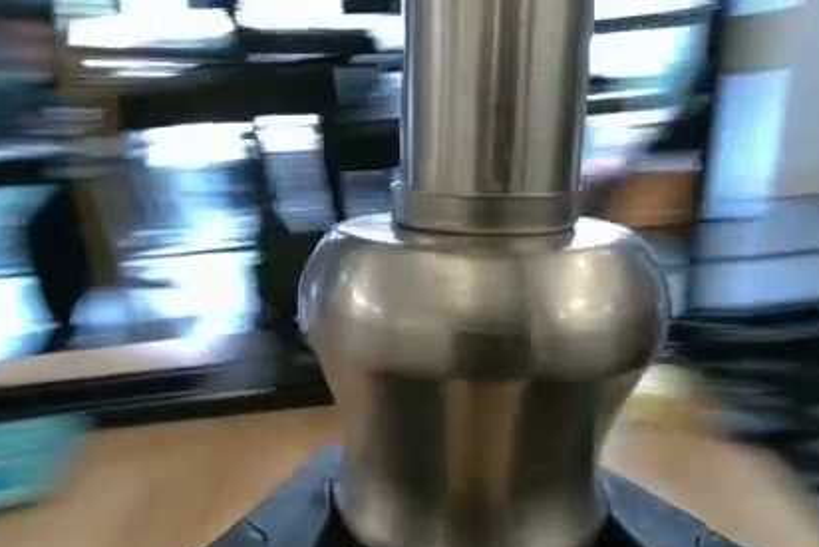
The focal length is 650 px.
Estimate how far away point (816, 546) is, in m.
0.423
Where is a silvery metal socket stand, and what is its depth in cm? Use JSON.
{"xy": [484, 299], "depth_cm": 6.6}
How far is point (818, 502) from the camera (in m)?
0.459
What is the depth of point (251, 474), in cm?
56.3
